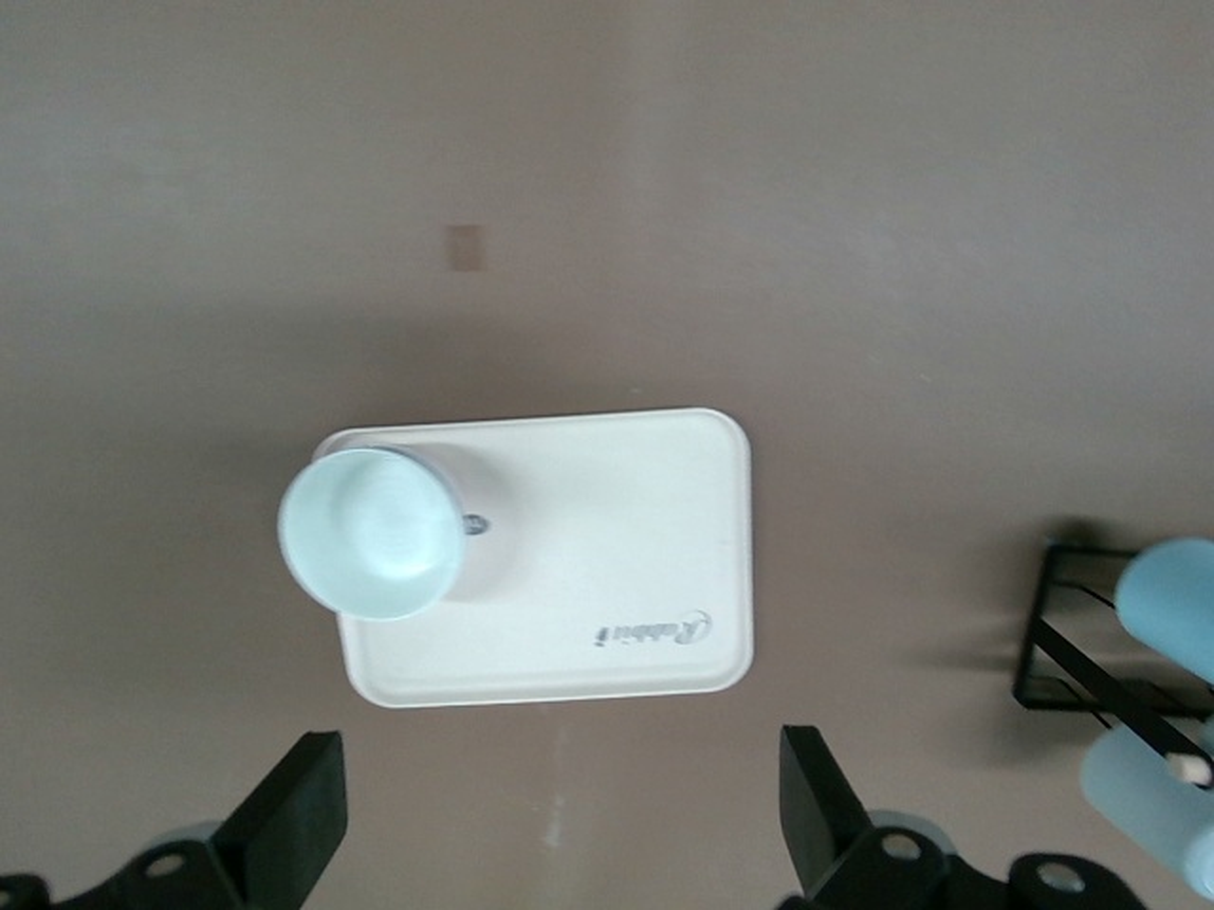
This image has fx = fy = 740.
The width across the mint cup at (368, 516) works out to 4.6in.
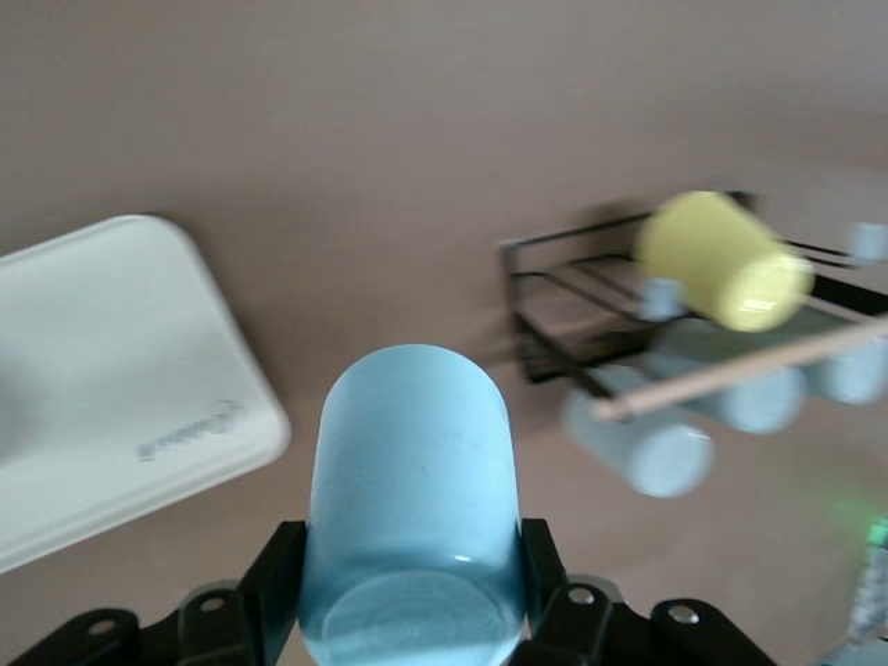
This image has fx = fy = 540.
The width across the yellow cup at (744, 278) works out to 2.7in.
